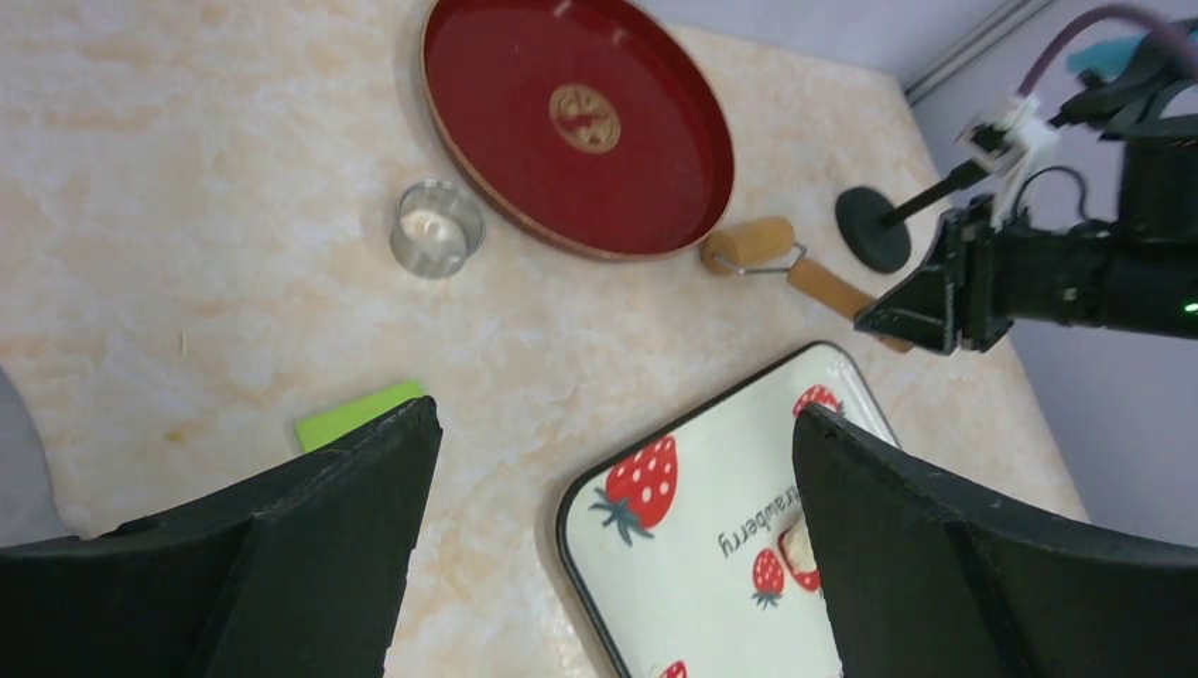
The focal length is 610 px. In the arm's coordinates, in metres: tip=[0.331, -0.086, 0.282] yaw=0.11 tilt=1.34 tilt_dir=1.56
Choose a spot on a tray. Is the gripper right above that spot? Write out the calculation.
Tray: at (675, 516)
Spot straight below the gripper: (409, 541)
Error right in the image ~ 0.190 m
Error up in the image ~ 0.028 m
Image right, in the arm's axes = (cos(yaw), sin(yaw)) = (cos(0.11), sin(0.11)) = (0.994, 0.110)
Image up, in the arm's axes = (-sin(yaw), cos(yaw)) = (-0.110, 0.994)
Move = error right * image right + error up * image up = 0.190 * (0.994, 0.110) + 0.028 * (-0.110, 0.994) = (0.186, 0.049) m
Target = tip + move = (0.331, -0.086) + (0.186, 0.049) = (0.517, -0.037) m
Length of the move = sqrt(0.186**2 + 0.049**2) = 0.192 m
Lined up (within 0.02 m)? 0.192 >= 0.02, so no
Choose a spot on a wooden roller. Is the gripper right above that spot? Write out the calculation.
Wooden roller: at (750, 243)
Spot straight below the gripper: (409, 541)
Error right in the image ~ 0.250 m
Error up in the image ~ 0.259 m
Image right, in the arm's axes = (cos(yaw), sin(yaw)) = (cos(0.11), sin(0.11)) = (0.994, 0.110)
Image up, in the arm's axes = (-sin(yaw), cos(yaw)) = (-0.110, 0.994)
Move = error right * image right + error up * image up = 0.250 * (0.994, 0.110) + 0.259 * (-0.110, 0.994) = (0.220, 0.285) m
Target = tip + move = (0.331, -0.086) + (0.220, 0.285) = (0.551, 0.199) m
Length of the move = sqrt(0.220**2 + 0.285**2) = 0.360 m
Lined up (within 0.02 m)? 0.360 >= 0.02, so no
